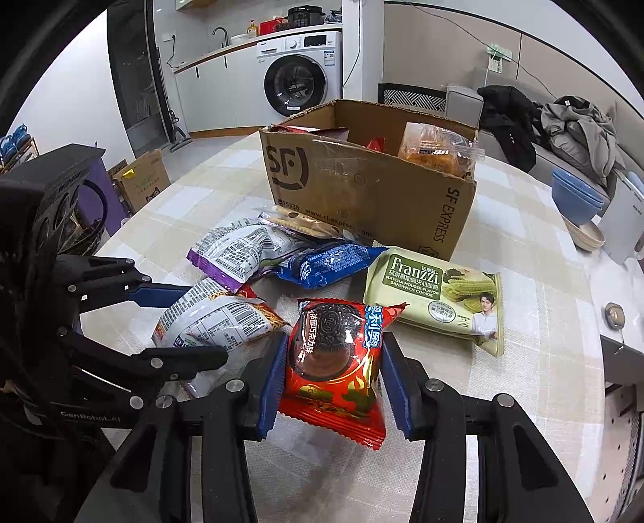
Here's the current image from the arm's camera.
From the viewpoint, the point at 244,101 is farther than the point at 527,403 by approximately 1.696 m.
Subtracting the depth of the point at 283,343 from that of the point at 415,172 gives 0.064 m.
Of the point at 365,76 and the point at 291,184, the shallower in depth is the point at 291,184.
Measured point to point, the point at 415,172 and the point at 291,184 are 0.144 m apart.
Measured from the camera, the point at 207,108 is 2.016 m away.
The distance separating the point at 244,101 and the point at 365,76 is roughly 1.196 m.
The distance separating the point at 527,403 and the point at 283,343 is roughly 0.214 m.
